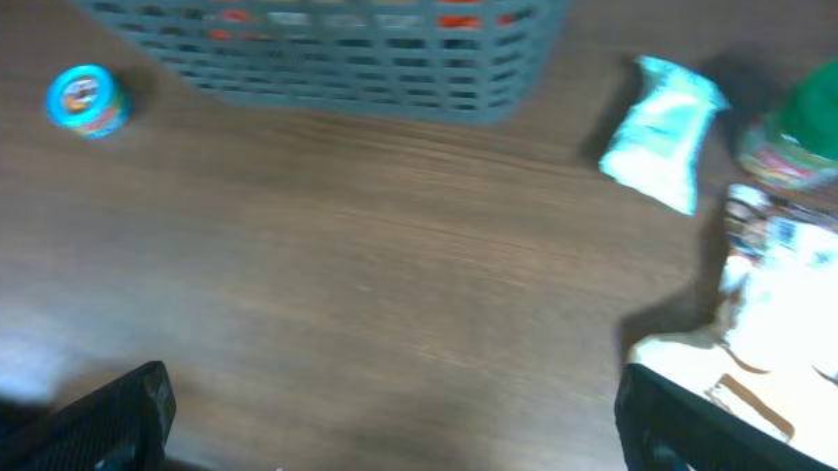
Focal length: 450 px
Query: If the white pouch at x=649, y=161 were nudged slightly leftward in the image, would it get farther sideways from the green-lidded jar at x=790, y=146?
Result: yes
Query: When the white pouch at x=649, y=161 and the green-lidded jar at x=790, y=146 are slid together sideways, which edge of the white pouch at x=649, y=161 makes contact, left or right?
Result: right
